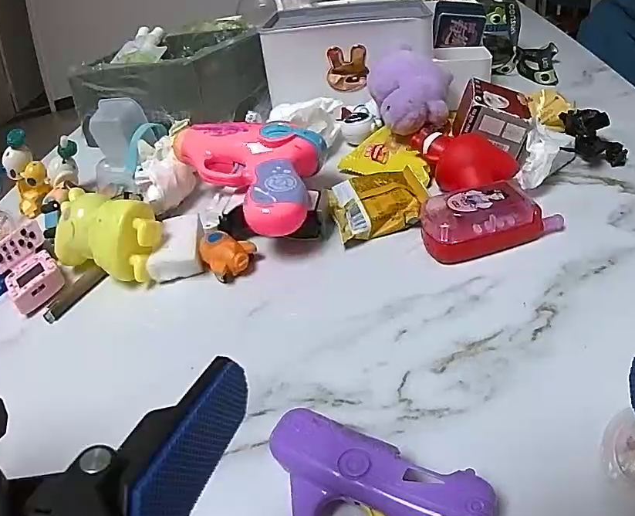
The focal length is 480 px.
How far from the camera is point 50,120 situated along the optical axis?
332.0 cm

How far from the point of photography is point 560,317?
229 mm

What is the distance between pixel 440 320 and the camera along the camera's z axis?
0.25 meters

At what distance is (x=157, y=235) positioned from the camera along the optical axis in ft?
1.00

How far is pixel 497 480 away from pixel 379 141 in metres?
0.29

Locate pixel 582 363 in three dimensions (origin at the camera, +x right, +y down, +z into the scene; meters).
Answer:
(0.128, 0.055, 0.204)

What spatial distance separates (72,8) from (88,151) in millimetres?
3268

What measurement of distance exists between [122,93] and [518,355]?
44.8 cm

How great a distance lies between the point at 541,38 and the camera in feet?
2.25

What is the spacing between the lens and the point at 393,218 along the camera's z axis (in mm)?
310

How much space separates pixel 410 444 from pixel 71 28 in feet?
12.51

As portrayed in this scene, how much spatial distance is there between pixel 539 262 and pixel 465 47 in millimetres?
295

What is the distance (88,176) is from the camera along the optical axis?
0.47 meters

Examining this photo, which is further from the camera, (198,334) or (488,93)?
(488,93)

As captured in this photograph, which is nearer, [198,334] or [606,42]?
[198,334]

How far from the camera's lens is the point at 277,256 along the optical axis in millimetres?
315

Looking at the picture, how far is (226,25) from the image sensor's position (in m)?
0.51

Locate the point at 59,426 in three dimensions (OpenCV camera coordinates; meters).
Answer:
(-0.151, 0.094, 0.228)

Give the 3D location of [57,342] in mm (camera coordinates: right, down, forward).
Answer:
(-178, 57, 281)

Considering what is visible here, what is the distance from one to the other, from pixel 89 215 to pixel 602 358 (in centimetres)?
32.7

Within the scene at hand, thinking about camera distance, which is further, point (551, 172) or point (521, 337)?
point (551, 172)

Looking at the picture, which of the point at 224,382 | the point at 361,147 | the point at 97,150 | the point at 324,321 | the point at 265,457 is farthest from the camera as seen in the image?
the point at 97,150

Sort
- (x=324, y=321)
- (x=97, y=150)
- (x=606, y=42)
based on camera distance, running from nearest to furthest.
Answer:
(x=324, y=321)
(x=97, y=150)
(x=606, y=42)
